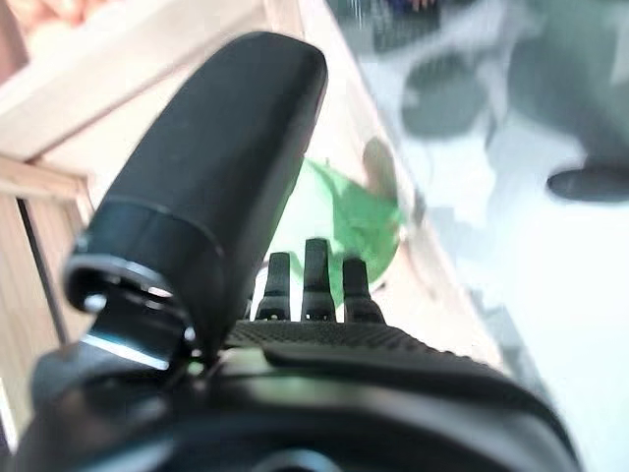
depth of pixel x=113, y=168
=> About 15.4 in from the camera.
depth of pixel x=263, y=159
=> About 2.4 in from the camera.
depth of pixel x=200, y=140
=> About 2.2 in from the camera.
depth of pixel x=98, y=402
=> About 1.8 in from the camera.
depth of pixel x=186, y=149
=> About 2.2 in from the camera.
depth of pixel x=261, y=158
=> About 2.4 in from the camera.
